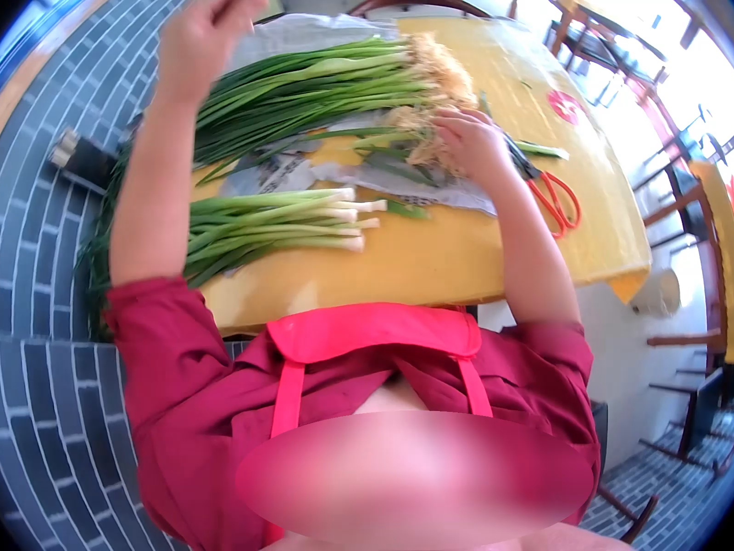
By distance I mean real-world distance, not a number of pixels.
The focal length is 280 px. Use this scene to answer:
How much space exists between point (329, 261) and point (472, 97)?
365 mm

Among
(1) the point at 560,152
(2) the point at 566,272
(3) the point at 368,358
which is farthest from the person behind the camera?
(1) the point at 560,152

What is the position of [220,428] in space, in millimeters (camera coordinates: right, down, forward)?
(-100, 105, 153)

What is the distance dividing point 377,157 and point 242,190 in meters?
0.229

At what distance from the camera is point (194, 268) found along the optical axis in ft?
1.260

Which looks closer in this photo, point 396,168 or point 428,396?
point 428,396

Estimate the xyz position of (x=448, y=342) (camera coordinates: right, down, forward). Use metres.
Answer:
(0.078, 0.064, 0.257)

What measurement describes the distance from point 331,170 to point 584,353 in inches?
16.36

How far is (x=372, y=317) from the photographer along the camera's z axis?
282 mm

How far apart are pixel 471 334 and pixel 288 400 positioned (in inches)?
7.58

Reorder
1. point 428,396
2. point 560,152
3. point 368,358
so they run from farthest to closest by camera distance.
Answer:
point 560,152, point 368,358, point 428,396

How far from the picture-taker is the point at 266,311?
1.598 feet

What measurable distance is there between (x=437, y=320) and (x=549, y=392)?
0.146 meters

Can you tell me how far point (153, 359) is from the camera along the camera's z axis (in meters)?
0.177

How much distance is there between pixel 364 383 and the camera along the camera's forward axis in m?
0.217

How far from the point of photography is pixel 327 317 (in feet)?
0.925

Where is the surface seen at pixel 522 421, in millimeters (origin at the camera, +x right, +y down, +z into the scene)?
(122, 112, 173)

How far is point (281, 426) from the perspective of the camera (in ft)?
0.560

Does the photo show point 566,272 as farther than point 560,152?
No

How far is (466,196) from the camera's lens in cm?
37.1

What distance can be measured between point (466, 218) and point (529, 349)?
7.70 inches

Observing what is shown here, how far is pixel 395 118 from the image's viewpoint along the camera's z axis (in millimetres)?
392
